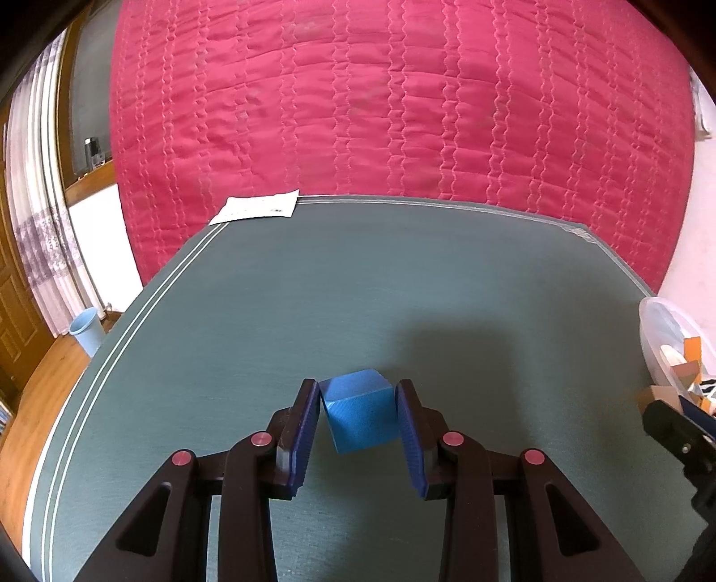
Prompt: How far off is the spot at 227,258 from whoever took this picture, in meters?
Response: 0.307

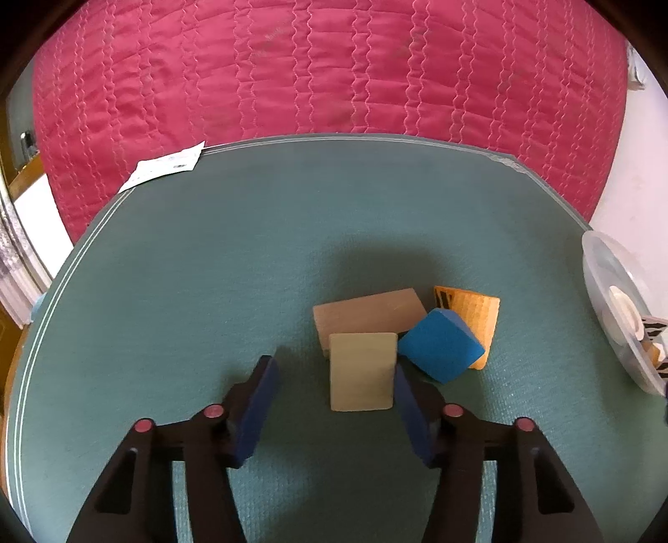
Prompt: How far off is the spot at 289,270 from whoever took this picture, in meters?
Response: 0.172

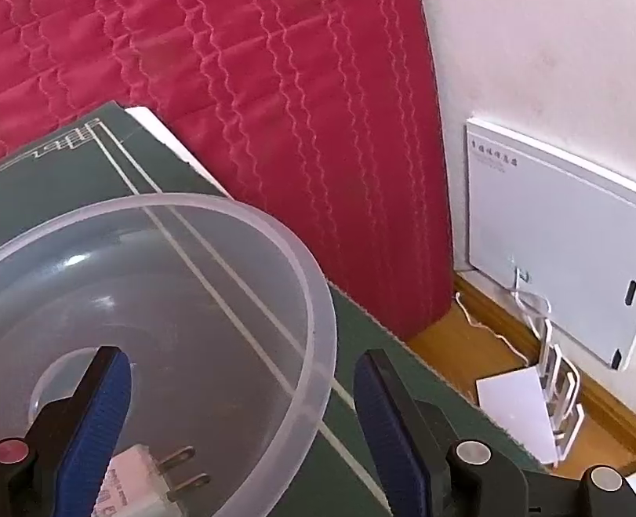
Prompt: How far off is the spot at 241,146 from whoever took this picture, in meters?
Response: 0.643

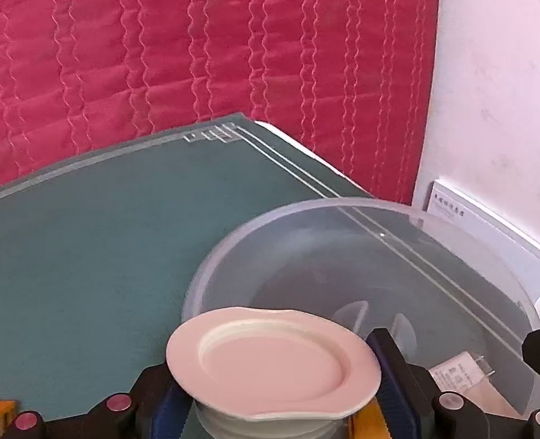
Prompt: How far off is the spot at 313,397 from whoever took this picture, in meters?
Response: 0.084

